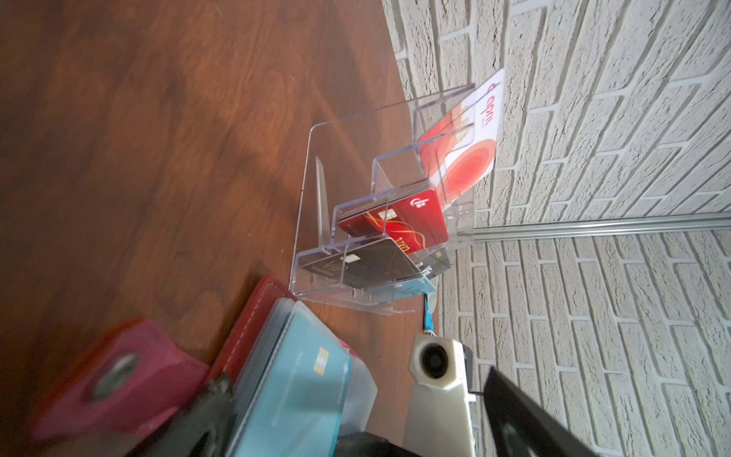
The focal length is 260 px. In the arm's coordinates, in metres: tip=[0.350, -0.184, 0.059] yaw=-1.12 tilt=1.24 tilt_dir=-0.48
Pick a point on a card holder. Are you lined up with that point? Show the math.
Card holder: pixel (253, 328)
Where the gripper would land if lowered vertically: (277, 372)
Offset right in the image ~ 0.000 m
Offset up in the image ~ 0.016 m
Image right, in the arm's axes = (cos(yaw), sin(yaw)) = (cos(-1.12), sin(-1.12)) = (0.436, -0.900)
Image up, in the arm's axes = (-sin(yaw), cos(yaw)) = (0.900, 0.436)
Move = offset right * image right + offset up * image up = 0.000 * (0.436, -0.900) + 0.016 * (0.900, 0.436) = (0.014, 0.007) m
Goal = tip + move = (0.350, -0.184) + (0.014, 0.007) = (0.364, -0.177) m
Distance to move = sqrt(0.014**2 + 0.007**2) = 0.016 m
Lined up (within 0.02 m)? 0.016 < 0.02, so yes
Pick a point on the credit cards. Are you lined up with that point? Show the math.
Credit cards: pixel (292, 380)
Where the gripper would land if lowered vertically: (277, 372)
Offset right in the image ~ 0.009 m
Offset up in the image ~ -0.007 m
Image right, in the arm's axes = (cos(yaw), sin(yaw)) = (cos(-1.12), sin(-1.12)) = (0.436, -0.900)
Image up, in the arm's axes = (-sin(yaw), cos(yaw)) = (0.900, 0.436)
Move = offset right * image right + offset up * image up = 0.009 * (0.436, -0.900) + (-0.007) * (0.900, 0.436) = (-0.002, -0.011) m
Goal = tip + move = (0.350, -0.184) + (-0.002, -0.011) = (0.348, -0.195) m
Distance to move = sqrt((-0.002)**2 + (-0.011)**2) = 0.011 m
Lined up (within 0.02 m)? 0.011 < 0.02, so yes
